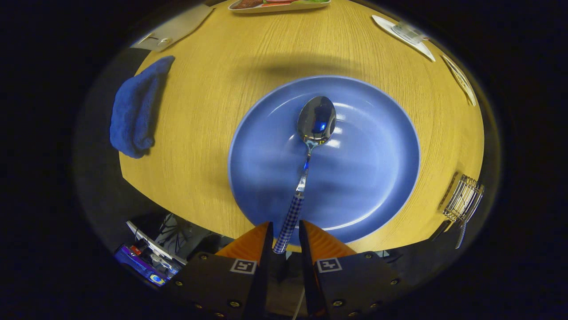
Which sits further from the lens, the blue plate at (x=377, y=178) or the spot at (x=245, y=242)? The blue plate at (x=377, y=178).
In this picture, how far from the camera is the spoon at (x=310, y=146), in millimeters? 132 mm.
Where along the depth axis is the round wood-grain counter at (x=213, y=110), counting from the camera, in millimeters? 152 mm.
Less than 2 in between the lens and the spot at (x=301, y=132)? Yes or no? No.
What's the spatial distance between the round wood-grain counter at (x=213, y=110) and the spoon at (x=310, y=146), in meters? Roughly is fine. 0.13 m.
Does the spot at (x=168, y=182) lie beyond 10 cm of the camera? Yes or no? Yes.
